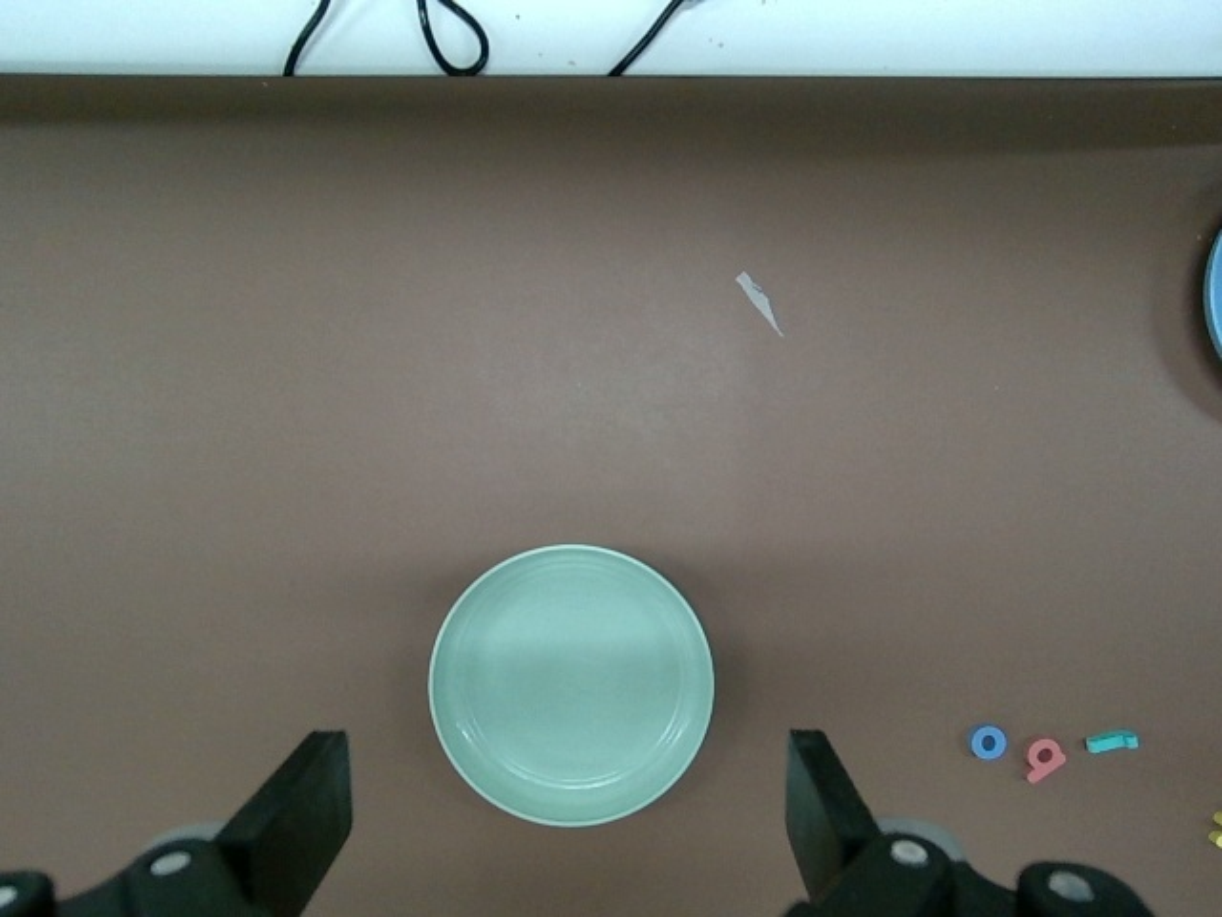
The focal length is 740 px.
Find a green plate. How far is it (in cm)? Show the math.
Pixel: (569, 673)
Opposite edges: (430, 686), (713, 686)
Size in pixels = 713 - 430 = 283 px
Physical size: about 19.9 cm
Depth = focal length * physical size / size in pixels = 740 * 19.9 / 283 = 52.0 cm
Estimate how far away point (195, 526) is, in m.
0.541
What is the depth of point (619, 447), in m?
0.542
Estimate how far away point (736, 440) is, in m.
0.542
